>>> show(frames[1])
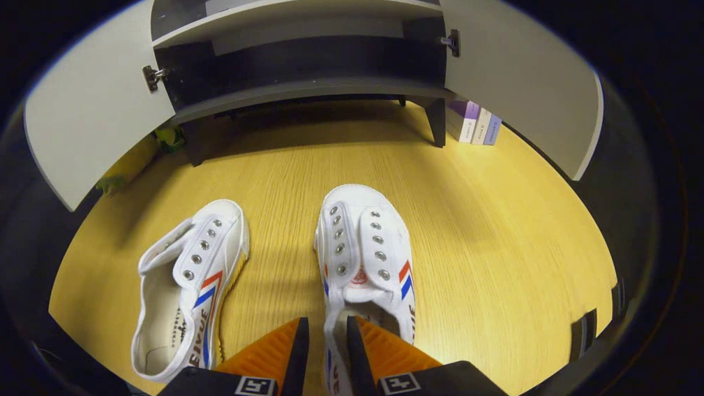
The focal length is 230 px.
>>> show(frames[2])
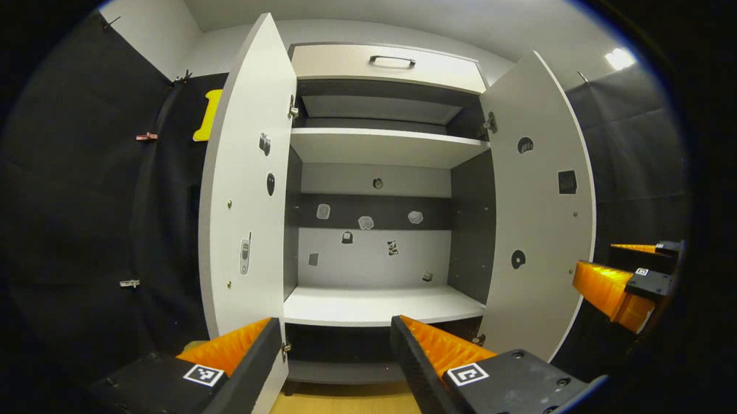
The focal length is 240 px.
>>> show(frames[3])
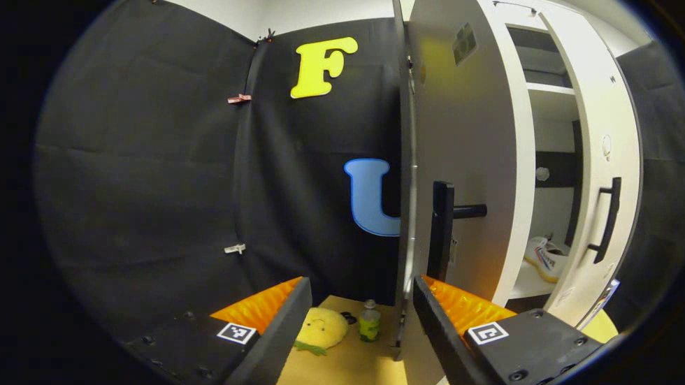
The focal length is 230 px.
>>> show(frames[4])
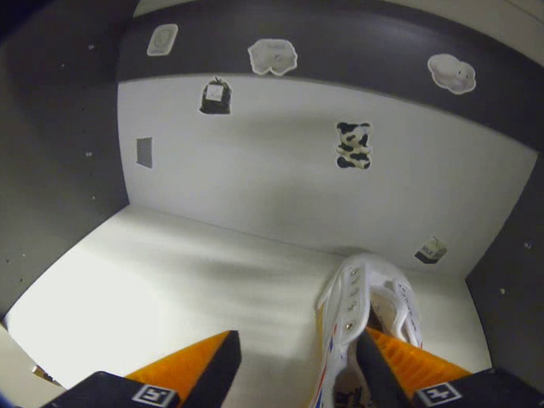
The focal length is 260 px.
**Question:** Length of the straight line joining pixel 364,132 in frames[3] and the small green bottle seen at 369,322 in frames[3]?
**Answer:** approx. 66.7cm

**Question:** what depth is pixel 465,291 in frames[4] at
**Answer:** approx. 22.7cm

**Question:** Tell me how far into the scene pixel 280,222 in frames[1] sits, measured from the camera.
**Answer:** approx. 25.1cm

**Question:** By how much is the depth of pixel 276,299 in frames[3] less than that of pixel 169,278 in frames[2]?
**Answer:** 51.7cm

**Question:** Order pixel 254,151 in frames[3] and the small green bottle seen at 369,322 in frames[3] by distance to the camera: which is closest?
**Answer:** the small green bottle seen at 369,322 in frames[3]

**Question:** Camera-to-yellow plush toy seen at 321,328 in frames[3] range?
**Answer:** approx. 53.9cm

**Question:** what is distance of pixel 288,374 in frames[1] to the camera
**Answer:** approx. 6.7cm

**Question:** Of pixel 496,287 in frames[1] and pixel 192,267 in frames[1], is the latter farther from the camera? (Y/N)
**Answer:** N

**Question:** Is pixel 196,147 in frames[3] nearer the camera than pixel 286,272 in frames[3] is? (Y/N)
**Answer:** Y

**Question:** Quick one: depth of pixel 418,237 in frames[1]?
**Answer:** approx. 23.7cm

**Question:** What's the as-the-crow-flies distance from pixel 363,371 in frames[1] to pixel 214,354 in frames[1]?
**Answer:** approx. 14.3cm

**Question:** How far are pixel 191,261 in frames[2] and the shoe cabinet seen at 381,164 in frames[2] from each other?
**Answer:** approx. 80.1cm

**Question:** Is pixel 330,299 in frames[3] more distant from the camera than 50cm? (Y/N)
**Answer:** Y

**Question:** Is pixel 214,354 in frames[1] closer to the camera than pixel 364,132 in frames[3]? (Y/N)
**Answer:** Y

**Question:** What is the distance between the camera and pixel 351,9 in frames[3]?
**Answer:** approx. 66.2cm

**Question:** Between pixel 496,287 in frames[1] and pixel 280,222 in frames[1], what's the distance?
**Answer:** approx. 26.3cm

